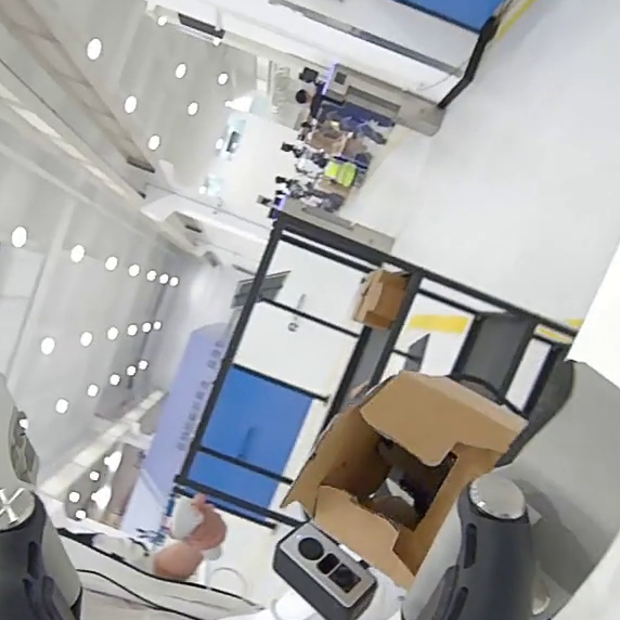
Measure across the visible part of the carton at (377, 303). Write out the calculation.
Real size ≈ 16.7 cm
Edges: (370, 327), (388, 271)
Size in pixels = √((388 - 370)² + (327 - 271)²) = 59 px
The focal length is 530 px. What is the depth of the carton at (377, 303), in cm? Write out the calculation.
Distance from the camera = focal length × real size / size in pixels = 530 × 16.7 / 59 = 150.0 cm
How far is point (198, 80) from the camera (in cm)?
563.9
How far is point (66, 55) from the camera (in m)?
4.57
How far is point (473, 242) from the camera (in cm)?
294.3
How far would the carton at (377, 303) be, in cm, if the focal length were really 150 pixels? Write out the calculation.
Distance from the camera = focal length × real size / size in pixels = 150 × 16.7 / 59 = 42.5 cm
